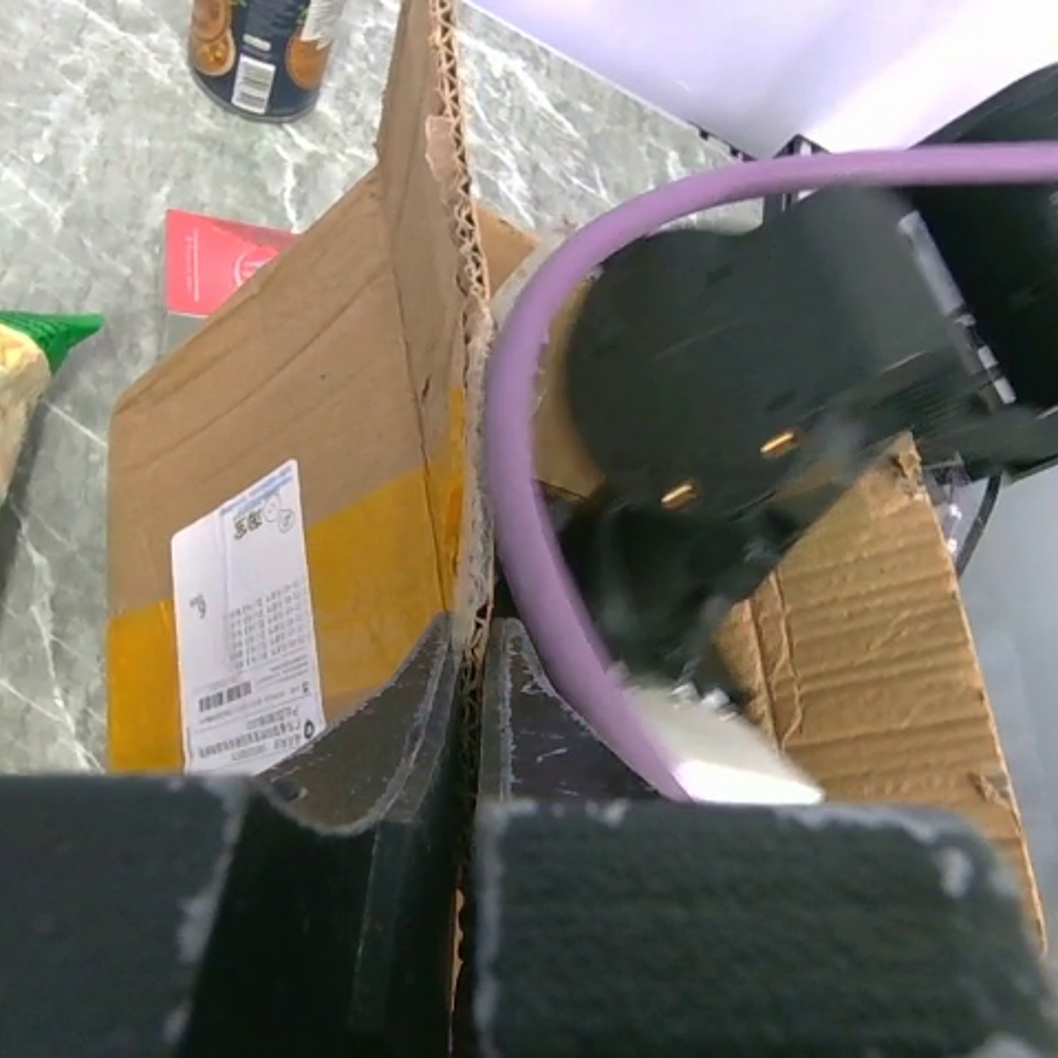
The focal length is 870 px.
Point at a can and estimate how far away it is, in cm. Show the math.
Location: (258, 54)
Edge pixels: (190, 60), (327, 60)
Size in pixels = 327 - 190 = 137 px
Actual size ≈ 7.4 cm
Depth = focal length * actual size / size in pixels = 870 * 7.4 / 137 = 47.0 cm
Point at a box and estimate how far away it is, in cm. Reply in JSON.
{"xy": [340, 364], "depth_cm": 21.0}
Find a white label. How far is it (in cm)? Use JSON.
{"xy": [247, 660], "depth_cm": 21.7}
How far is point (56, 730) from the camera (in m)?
0.350
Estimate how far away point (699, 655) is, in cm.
26.0
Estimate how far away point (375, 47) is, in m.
0.540
